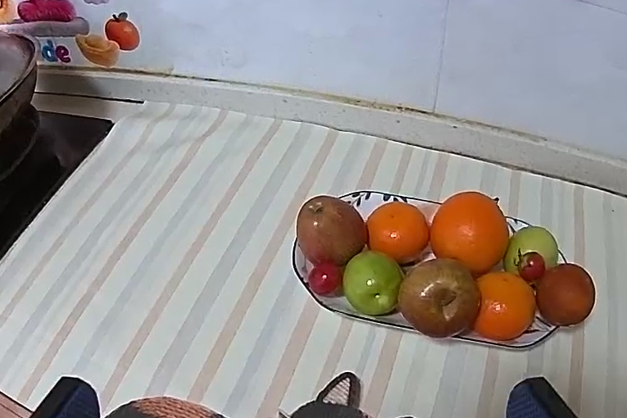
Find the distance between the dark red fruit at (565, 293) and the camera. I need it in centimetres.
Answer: around 38.4 centimetres
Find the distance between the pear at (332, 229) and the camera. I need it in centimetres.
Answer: around 44.5 centimetres
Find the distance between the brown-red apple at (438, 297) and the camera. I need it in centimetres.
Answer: around 38.2 centimetres
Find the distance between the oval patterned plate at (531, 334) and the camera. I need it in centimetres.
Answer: around 41.4 centimetres
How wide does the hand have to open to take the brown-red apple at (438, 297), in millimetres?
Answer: around 67 millimetres
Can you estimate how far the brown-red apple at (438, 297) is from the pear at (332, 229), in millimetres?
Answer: around 115 millimetres
